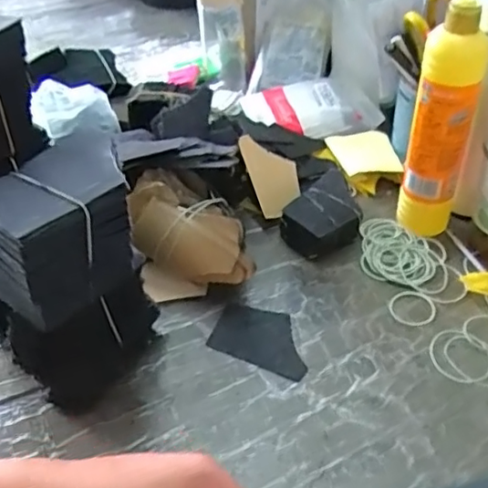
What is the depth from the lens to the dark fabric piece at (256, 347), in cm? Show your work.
Edges: (211, 332), (307, 372)
Real size across the line of sight ~ 9.3 cm
Size in the image = sqrt((307 - 211)**2 + (372 - 332)**2) = 104 px
Focal length ~ 600 px
Depth = focal length * real size / size in the image = 600 * 9.3 / 104 = 53.7 cm
